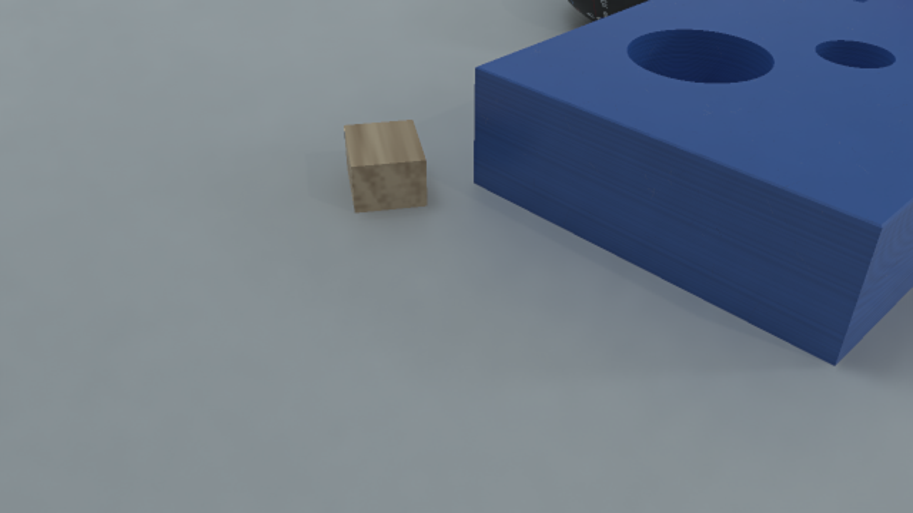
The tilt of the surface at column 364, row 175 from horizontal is 90°.
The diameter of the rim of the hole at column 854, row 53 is 0.024 m.
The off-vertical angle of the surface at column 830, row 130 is 90°.
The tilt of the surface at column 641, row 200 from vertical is 0°.
